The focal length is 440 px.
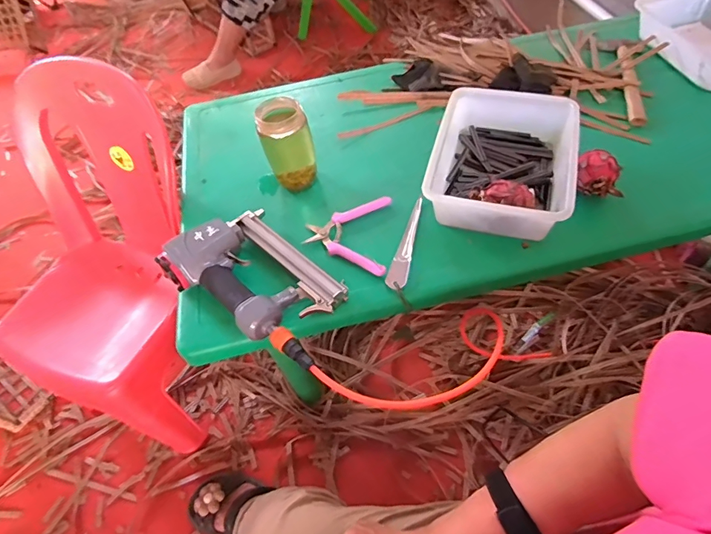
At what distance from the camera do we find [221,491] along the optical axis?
84.6 cm

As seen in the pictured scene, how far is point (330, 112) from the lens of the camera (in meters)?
0.865

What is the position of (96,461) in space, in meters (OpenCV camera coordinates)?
(-0.561, 0.423, 0.979)

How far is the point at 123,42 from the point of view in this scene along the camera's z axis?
207.9 centimetres

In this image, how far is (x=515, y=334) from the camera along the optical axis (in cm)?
106.7

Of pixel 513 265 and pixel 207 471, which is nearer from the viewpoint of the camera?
pixel 513 265

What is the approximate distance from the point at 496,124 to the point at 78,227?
0.843 m

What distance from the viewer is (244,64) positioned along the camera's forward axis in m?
1.867

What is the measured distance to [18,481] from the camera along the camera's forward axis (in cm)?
95.4

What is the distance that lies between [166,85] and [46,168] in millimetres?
1172

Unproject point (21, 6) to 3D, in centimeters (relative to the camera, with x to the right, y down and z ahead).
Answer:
(-148.1, -116.0, 202.0)

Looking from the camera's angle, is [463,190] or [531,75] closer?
[463,190]

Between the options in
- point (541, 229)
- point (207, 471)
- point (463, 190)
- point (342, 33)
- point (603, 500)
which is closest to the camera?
point (603, 500)

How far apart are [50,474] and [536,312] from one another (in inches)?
46.08

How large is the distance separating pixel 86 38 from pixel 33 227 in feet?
4.128

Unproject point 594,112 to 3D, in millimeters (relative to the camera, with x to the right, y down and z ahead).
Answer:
(454, -292, 804)

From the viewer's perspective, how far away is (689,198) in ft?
2.313

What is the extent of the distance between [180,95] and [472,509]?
1.853 meters

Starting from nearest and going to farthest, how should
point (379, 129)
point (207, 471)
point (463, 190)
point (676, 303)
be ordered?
point (463, 190) < point (379, 129) < point (207, 471) < point (676, 303)

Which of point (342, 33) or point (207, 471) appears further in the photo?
point (342, 33)

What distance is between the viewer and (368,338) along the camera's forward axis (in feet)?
3.583

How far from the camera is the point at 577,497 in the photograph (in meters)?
0.361

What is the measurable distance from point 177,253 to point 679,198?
2.608 feet
